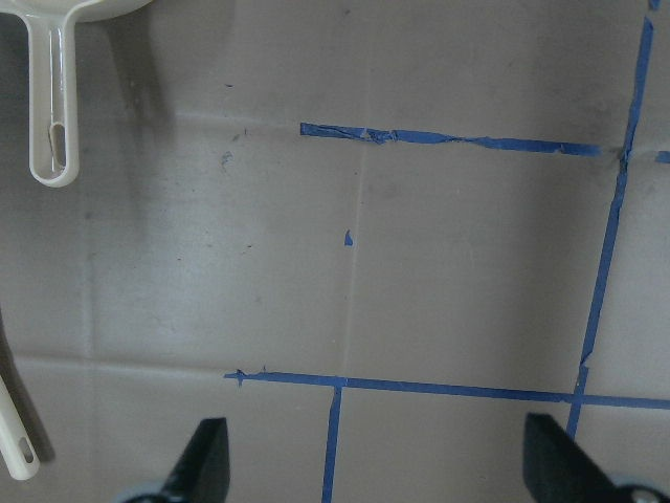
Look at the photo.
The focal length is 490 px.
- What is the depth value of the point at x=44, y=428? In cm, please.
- 49.6 cm.
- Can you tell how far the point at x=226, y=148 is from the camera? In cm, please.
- 43.5 cm.
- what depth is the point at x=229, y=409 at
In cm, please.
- 48.8 cm.
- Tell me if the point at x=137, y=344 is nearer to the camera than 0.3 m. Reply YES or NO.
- NO.
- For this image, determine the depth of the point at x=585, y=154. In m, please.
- 0.431 m.
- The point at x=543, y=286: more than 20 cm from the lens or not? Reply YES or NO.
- YES.
